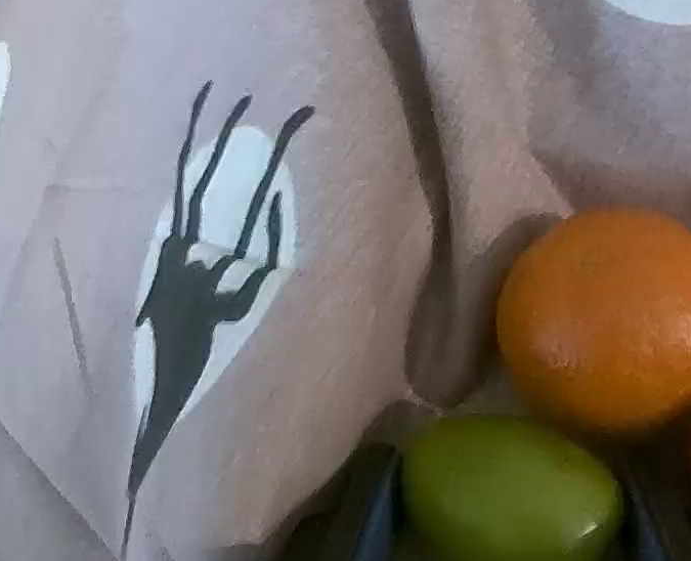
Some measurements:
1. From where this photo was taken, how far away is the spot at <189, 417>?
About 10.6 cm.
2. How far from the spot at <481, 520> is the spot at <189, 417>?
Around 5.2 cm.
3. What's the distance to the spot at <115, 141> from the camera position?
Depth: 17.4 cm.
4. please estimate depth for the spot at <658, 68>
It's about 10.8 cm away.
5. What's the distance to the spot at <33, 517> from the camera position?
Roughly 15.1 cm from the viewpoint.
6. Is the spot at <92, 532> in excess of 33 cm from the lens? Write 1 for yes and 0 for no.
0
